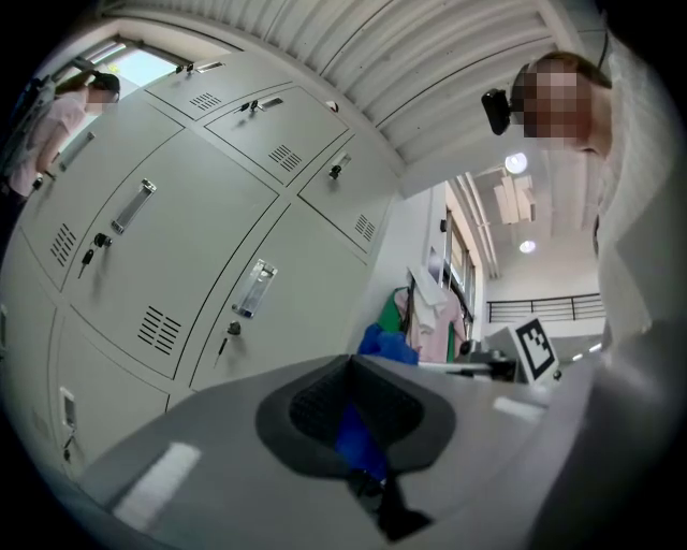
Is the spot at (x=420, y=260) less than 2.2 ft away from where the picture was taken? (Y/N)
N.
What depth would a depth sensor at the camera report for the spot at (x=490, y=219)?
12.5 ft.
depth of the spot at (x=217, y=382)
0.7 ft.
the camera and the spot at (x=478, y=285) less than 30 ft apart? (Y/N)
Y.
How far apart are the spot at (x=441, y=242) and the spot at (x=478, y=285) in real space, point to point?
13.2 ft.
